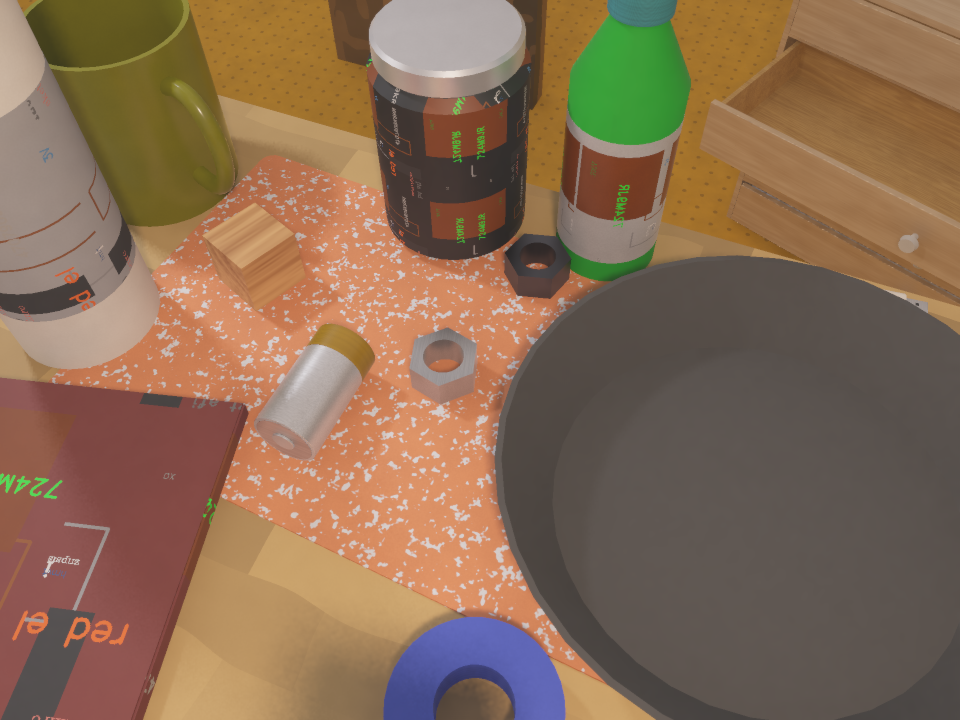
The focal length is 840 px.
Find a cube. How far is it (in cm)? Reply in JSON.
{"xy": [255, 256], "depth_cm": 44.1}
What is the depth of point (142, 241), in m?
0.500
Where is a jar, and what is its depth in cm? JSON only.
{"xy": [451, 122], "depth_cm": 40.0}
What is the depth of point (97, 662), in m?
0.344
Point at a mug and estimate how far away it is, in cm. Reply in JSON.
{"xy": [141, 102], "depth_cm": 44.1}
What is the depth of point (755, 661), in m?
0.346
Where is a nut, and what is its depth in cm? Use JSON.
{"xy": [540, 254], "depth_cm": 47.7}
